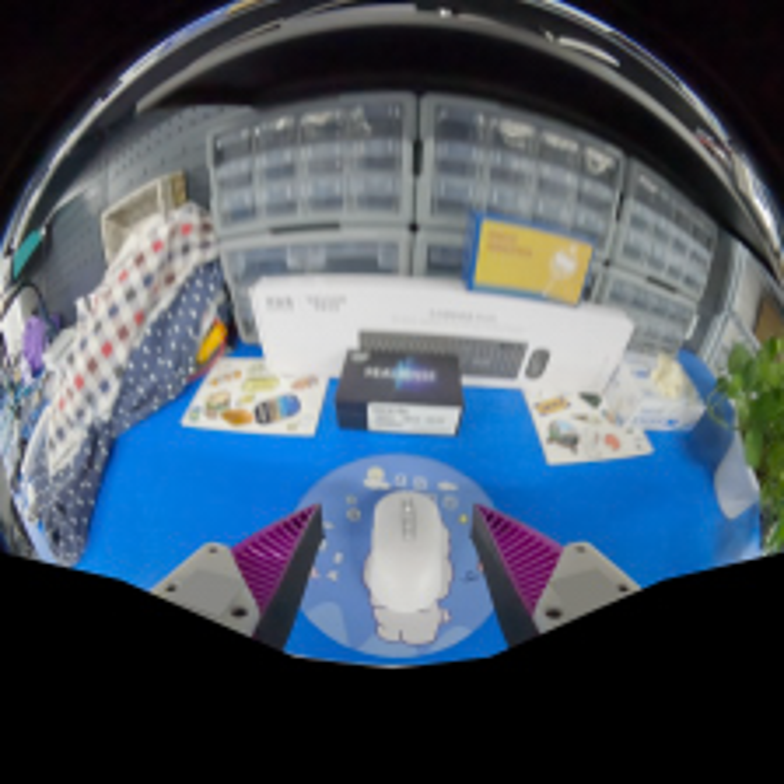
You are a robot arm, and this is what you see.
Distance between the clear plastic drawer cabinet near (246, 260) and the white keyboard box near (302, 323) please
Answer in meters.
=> 0.139
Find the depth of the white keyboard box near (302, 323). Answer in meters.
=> 0.377
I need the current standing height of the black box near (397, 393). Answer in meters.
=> 0.054
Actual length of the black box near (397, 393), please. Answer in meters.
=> 0.140
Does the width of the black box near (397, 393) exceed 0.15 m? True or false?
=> false
